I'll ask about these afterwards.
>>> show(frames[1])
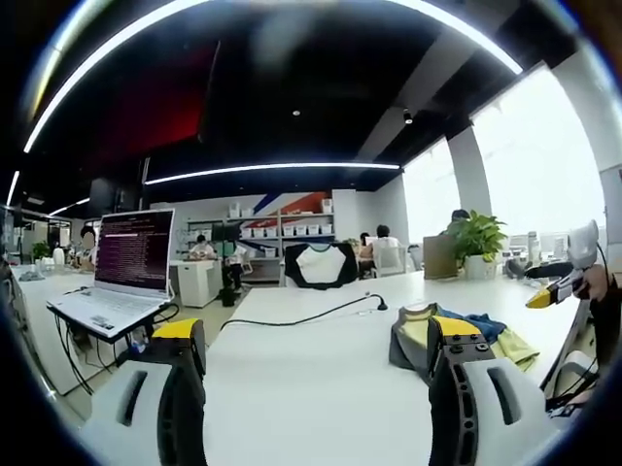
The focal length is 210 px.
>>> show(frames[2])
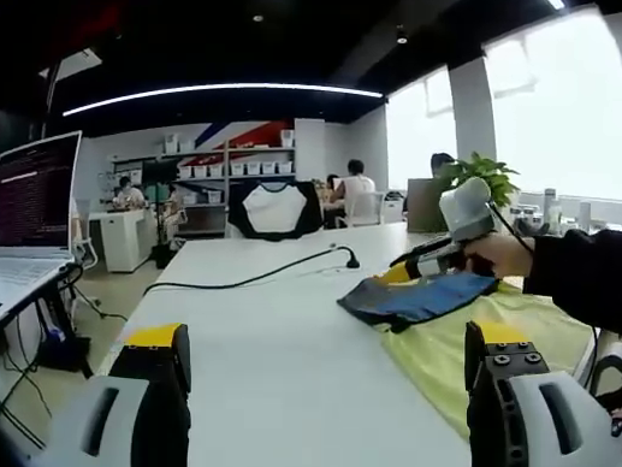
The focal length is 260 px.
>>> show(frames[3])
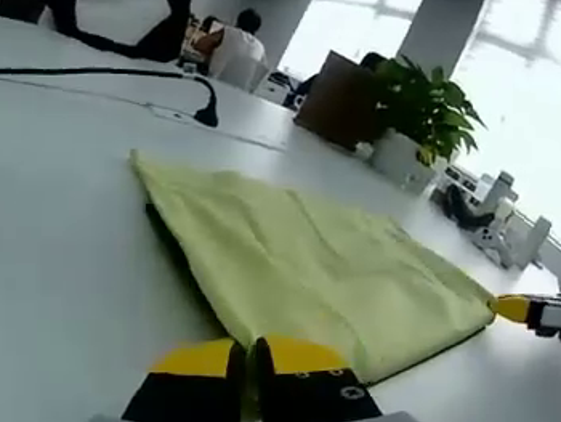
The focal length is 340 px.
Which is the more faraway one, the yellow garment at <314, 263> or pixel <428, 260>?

Pixel <428, 260>

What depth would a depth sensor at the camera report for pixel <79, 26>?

About 2.4 feet

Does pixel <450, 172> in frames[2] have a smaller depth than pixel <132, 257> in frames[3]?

No

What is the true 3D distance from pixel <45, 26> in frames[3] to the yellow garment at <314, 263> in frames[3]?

About 3.2 feet

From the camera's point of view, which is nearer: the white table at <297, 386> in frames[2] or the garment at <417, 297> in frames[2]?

The white table

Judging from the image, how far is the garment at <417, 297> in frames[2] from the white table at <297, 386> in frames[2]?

About 1.0 feet

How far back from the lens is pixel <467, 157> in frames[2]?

About 8.4 feet

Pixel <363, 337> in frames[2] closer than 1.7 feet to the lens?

Yes

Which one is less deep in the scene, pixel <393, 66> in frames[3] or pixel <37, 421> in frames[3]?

Pixel <37, 421> in frames[3]

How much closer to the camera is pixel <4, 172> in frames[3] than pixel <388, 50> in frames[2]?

7.9 feet

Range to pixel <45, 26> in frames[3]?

About 2.2 feet

